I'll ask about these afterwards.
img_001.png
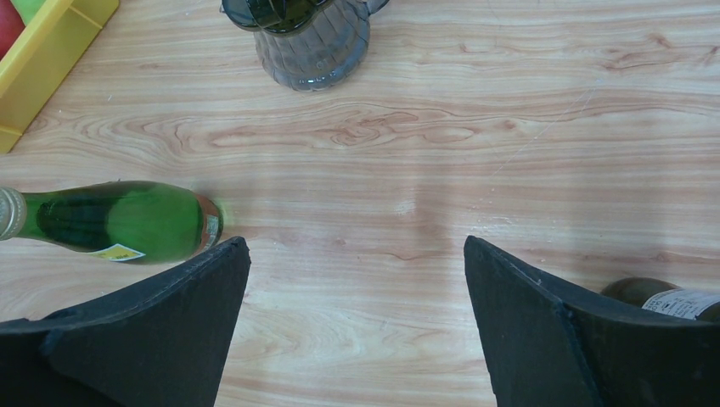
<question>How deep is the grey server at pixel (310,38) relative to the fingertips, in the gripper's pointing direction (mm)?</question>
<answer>198mm.</answer>
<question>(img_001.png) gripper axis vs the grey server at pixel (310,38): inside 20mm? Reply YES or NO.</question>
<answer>NO.</answer>
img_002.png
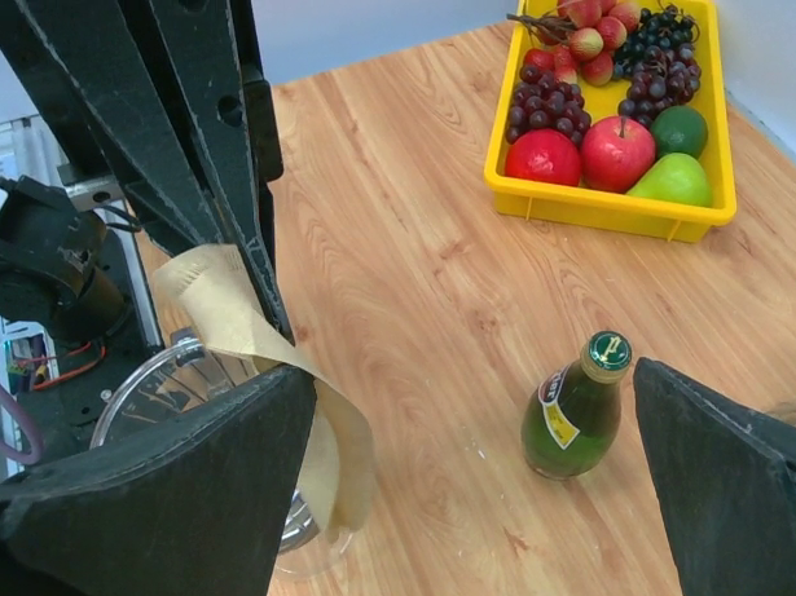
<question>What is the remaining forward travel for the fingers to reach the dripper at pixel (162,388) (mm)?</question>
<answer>61mm.</answer>
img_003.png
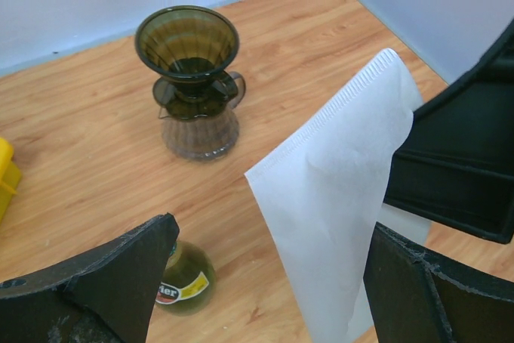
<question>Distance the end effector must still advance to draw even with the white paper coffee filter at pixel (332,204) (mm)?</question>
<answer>13mm.</answer>
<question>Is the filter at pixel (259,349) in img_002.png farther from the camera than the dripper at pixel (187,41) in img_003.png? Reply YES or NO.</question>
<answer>NO.</answer>
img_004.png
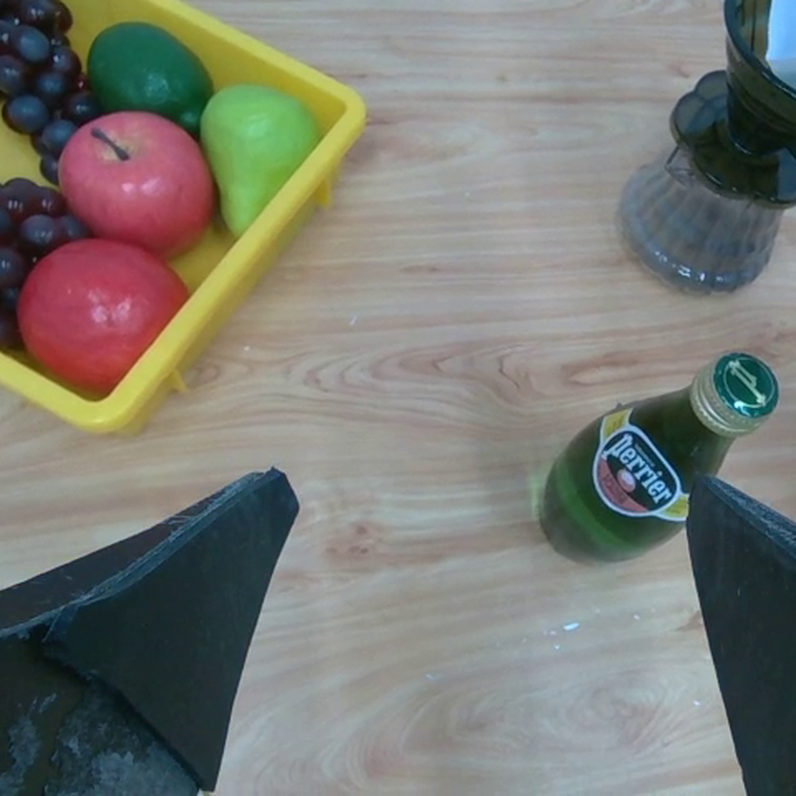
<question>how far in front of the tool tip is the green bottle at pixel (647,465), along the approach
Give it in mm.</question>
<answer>84mm.</answer>
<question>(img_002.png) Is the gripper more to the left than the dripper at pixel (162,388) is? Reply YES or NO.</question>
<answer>NO.</answer>
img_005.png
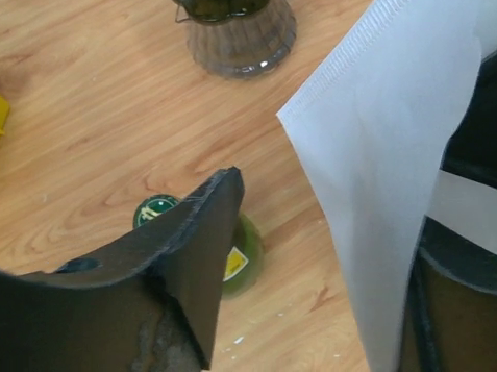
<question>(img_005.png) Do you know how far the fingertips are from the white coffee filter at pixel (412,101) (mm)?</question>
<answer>54mm.</answer>
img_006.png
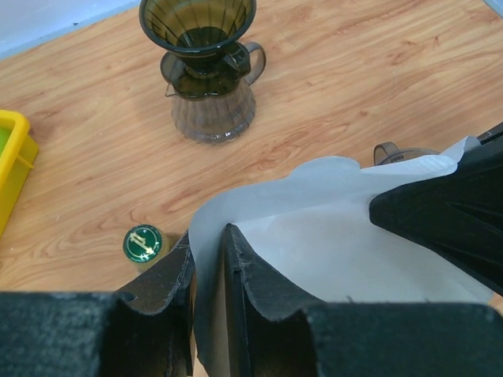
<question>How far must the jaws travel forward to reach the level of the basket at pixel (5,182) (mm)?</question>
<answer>180mm.</answer>
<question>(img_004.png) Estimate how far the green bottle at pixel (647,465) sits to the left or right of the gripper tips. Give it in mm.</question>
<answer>Right 66mm.</answer>
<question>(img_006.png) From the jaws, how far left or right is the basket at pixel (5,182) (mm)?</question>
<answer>Left 250mm.</answer>
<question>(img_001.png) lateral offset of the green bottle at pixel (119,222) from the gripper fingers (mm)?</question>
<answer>Left 153mm.</answer>
